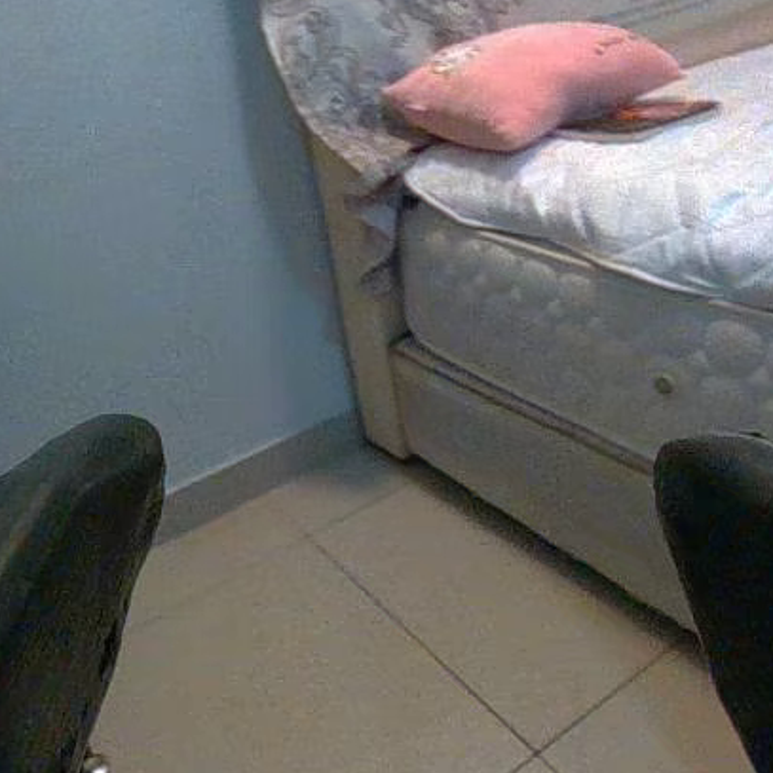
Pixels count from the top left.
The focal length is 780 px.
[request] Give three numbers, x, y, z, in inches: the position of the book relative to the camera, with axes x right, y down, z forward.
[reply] [14.9, -14.3, 40.6]
